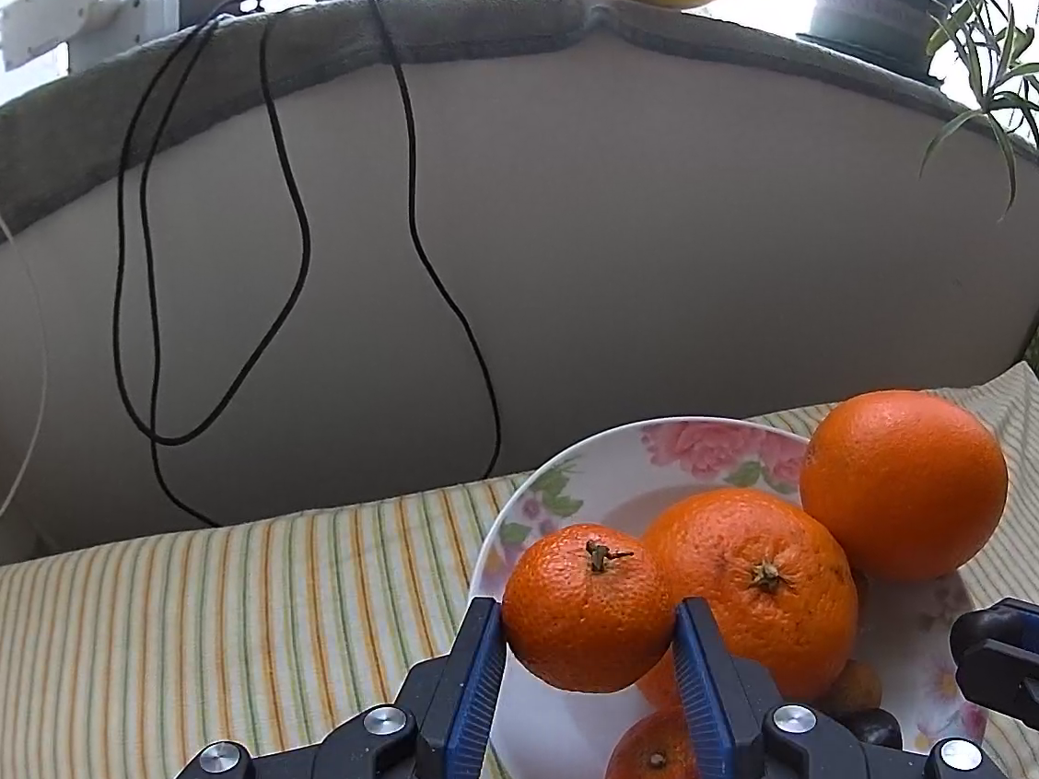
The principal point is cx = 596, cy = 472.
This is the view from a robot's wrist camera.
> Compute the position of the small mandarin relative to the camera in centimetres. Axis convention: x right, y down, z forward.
(0.0, 2.6, 10.5)
